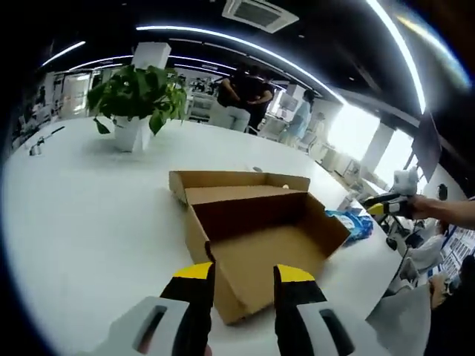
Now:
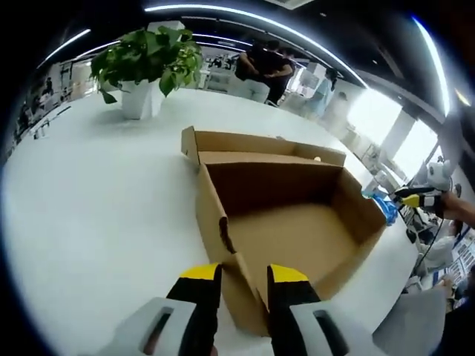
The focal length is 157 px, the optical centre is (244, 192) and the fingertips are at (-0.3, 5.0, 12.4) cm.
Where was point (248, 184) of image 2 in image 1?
[225, 215]
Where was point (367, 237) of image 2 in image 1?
[332, 252]
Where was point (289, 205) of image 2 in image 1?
[261, 230]
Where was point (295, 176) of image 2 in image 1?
[265, 205]
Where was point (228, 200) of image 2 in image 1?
[211, 230]
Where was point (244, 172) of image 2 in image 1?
[224, 206]
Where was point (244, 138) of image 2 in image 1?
[224, 174]
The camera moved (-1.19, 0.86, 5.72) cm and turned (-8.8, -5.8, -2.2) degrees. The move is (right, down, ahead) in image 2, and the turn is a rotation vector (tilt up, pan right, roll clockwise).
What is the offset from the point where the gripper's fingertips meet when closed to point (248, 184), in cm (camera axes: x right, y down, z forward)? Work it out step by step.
Match in image 1: (225, 215)
Lens distortion: small
Without the rotation = (225, 215) rotated by (8.8, 5.8, 2.2) degrees = (241, 190)
Parallax in x = 241 - 248 = -7 px, too small to triangulate
Depth ≈ 19.7 cm
Right of the camera = (x - centre x) · depth / focal length = (248 - 244) · 19.7 / 157 = 0.5 cm
Down from the camera = (y - centre y) · depth / focal length = (184 - 192) · 19.7 / 157 = -1.0 cm
Offset = (right, down, depth) - fingertips = (0.5, -1.0, 19.7) - (-0.3, 5.0, 12.4) = (0.8, -6.0, 7.3) cm
If I closed now, would that point be between the fingertips? no
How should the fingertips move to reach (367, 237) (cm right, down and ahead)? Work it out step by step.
Match in image 1: (332, 252)
Lens distortion: too large to triangulate
Depth ≈ 22.7 cm
Right of the camera ≈ 24.2 cm
Down from the camera ≈ 8.9 cm
Offset = (right, down, depth) - fingertips = (24.2, 8.9, 22.7) - (-0.3, 5.0, 12.4) = (24.5, 3.9, 10.3) cm
If I closed now, would that point be between the fingertips? no
